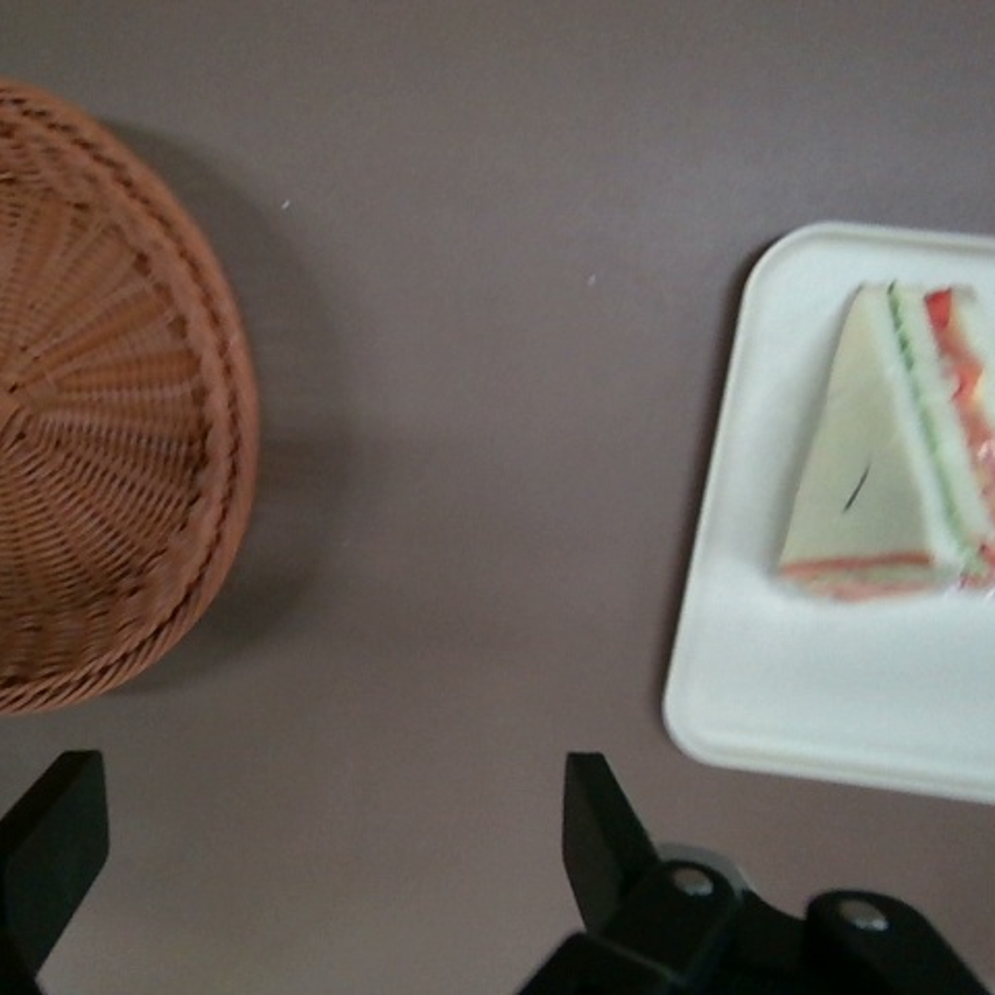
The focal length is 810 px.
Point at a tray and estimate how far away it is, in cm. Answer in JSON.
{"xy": [927, 695], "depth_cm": 40.6}
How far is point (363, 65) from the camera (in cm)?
36.6
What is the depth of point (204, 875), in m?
0.47
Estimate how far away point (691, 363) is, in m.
0.38
